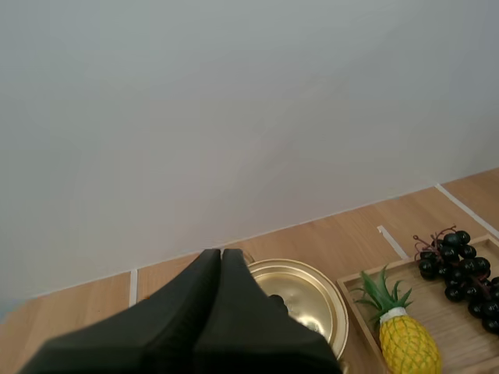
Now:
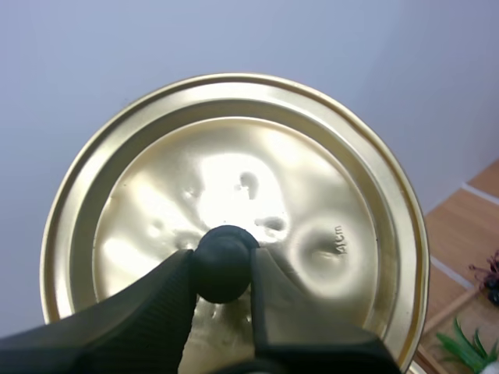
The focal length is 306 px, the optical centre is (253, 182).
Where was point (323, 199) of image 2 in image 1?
out of view
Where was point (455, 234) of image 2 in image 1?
[412, 218]
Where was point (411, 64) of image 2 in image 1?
[432, 31]
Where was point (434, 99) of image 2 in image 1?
[440, 79]
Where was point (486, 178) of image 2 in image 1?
[458, 185]
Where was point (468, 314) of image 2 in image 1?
[396, 277]
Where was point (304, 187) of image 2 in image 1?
out of view
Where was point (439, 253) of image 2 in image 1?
[392, 228]
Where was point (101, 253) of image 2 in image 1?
out of view
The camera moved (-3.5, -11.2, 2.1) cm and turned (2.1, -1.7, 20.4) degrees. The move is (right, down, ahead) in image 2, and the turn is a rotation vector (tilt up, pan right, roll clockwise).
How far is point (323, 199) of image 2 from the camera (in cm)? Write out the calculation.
Match in image 1: out of view, so can't triangulate
Depth by eye ≈ 14.3 cm
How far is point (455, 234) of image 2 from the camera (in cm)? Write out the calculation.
Match in image 1: (412, 218)
Lens distortion: small
With the camera's turn undone = (412, 218) rotated by (-2.1, 1.7, -20.4) degrees = (428, 169)
Parallax in y = 169 − 234 = -65 px
Pixels from centre = 169 − 182 = -13 px
Depth = (focal length × move down − pixels from centre × move ahead) / parallax = (306 × (-11.2) − (-13) × 2.1) / (-65) = (-3427.2 − (-27.3)) / (-65) = -3399.9 / (-65) = 52.3 cm
